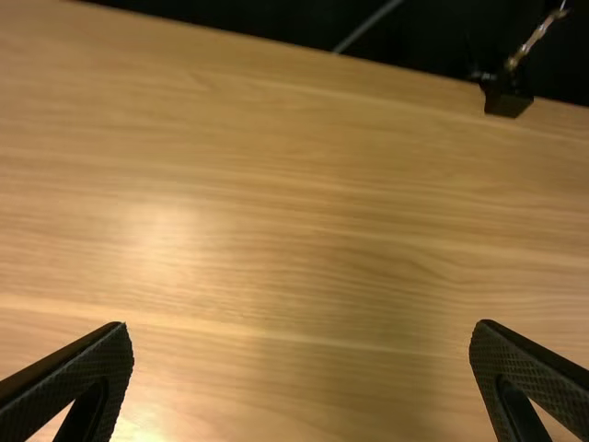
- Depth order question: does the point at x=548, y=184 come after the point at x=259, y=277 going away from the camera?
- Yes.
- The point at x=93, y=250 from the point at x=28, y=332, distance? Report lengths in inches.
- The point at x=28, y=332 lies at a distance from the point at x=93, y=250 of about 3.1 inches.
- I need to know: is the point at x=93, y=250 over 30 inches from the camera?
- No.
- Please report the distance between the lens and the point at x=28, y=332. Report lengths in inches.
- The distance between the camera and the point at x=28, y=332 comes out to 11.3 inches.
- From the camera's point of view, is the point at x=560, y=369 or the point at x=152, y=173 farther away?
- Looking at the point at x=152, y=173 and the point at x=560, y=369, the one further back is the point at x=152, y=173.
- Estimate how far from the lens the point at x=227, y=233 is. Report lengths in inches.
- The range from the camera to the point at x=227, y=233 is 13.6 inches.
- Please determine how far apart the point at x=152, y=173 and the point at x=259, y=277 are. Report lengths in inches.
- The 3D distance between the point at x=152, y=173 and the point at x=259, y=277 comes to 5.9 inches.
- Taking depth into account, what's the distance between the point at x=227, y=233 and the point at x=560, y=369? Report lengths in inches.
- Straight-line distance, the point at x=227, y=233 to the point at x=560, y=369: 12.1 inches.
